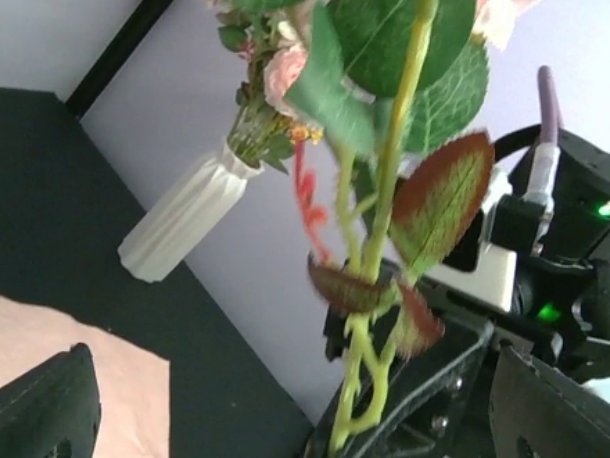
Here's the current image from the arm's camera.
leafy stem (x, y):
(x=380, y=232)
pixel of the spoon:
no spoon in view
